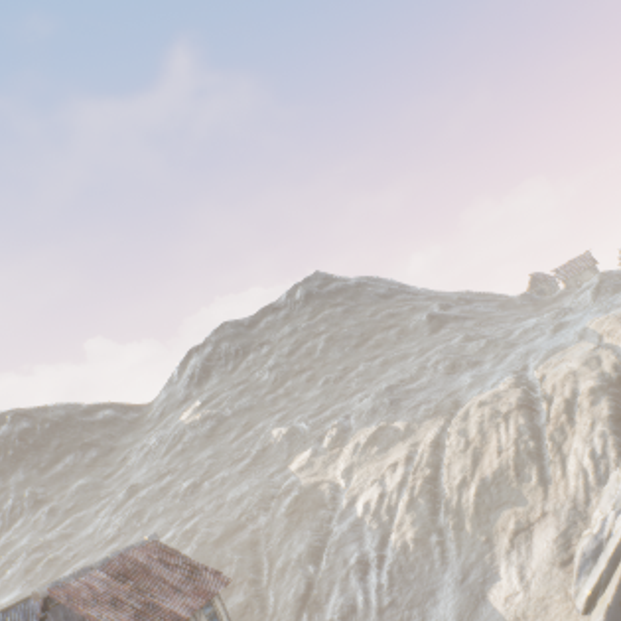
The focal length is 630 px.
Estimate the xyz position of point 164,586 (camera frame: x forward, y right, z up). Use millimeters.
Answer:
(22810, -5296, -10273)

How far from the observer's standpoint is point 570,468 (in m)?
42.2

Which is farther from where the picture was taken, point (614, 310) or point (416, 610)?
point (614, 310)

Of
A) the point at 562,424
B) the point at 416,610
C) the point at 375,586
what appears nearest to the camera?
the point at 416,610

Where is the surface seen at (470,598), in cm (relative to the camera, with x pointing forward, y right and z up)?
(3792, 1021, -1843)

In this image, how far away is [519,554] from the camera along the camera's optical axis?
127 ft

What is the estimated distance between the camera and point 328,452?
71237 mm

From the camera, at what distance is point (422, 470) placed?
54218 mm

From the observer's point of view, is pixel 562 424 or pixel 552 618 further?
pixel 562 424

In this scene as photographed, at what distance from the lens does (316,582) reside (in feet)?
157

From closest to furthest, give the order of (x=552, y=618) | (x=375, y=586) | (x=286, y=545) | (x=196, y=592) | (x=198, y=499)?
(x=196, y=592)
(x=552, y=618)
(x=375, y=586)
(x=286, y=545)
(x=198, y=499)

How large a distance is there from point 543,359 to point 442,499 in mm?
20741

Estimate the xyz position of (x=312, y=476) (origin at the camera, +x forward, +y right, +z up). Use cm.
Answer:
(6664, 41, -1817)

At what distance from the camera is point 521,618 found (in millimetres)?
33930

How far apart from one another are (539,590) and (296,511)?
28.6 m

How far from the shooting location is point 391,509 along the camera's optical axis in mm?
51382

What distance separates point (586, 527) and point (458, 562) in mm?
9216

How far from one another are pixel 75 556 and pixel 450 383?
4993cm

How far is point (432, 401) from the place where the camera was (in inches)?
2750

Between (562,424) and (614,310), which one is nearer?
(562,424)

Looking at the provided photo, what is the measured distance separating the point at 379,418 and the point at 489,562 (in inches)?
1296

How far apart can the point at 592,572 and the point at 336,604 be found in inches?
730

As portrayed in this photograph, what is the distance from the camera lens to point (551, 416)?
158 ft
